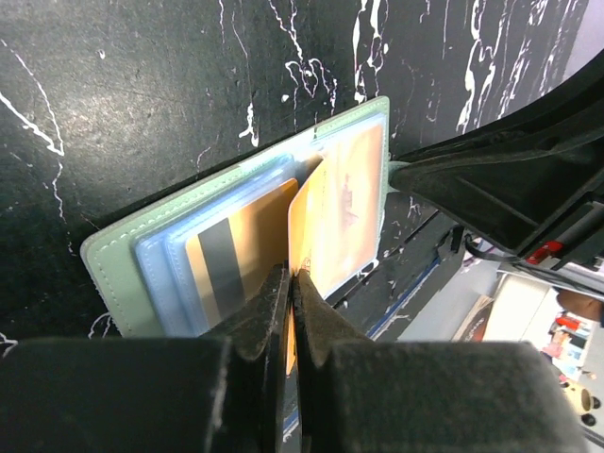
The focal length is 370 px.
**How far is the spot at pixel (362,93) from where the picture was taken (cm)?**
17.9cm

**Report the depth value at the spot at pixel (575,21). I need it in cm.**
46.8cm

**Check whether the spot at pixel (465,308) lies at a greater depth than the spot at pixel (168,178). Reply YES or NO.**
YES

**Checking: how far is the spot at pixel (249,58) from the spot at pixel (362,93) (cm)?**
7.4cm

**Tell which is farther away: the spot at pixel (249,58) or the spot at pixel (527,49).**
The spot at pixel (527,49)

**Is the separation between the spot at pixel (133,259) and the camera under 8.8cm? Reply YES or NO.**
NO

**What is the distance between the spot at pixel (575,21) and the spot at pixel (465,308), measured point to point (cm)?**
43.2cm

